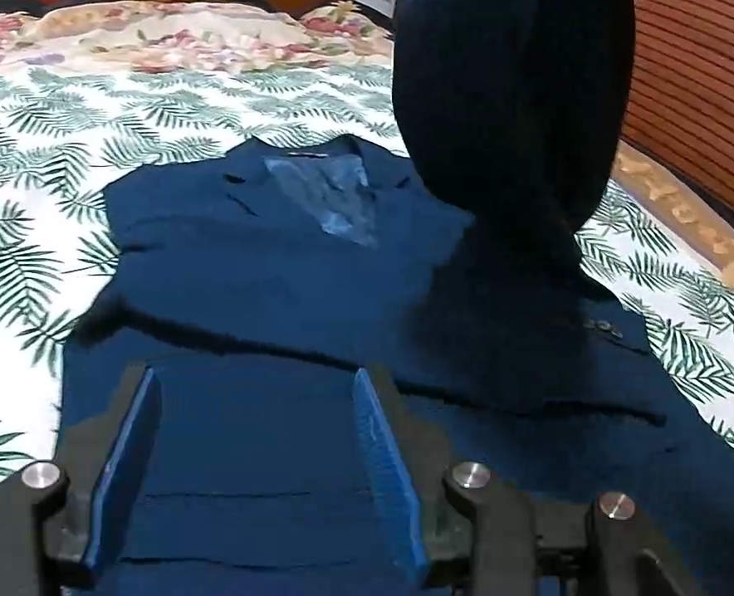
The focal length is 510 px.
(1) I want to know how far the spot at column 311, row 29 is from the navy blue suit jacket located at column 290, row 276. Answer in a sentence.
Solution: It comes to 133.2 centimetres.
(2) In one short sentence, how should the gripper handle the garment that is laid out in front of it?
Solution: It should grasp the fabric gently by an edge and lift slowly to avoid creasing it.
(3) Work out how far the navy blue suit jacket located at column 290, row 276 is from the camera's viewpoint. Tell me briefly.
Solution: Close to 41.4 centimetres.
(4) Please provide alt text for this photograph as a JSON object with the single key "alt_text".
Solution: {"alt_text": "A gripper with two blue-lined jaws above a navy blue garment spread on leaf-patterned fabric, with a large dark rounded shape at the upper right."}
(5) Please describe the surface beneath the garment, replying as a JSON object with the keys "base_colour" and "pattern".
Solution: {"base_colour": "white", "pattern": "green leaves"}
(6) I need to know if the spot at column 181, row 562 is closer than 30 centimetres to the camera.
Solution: yes
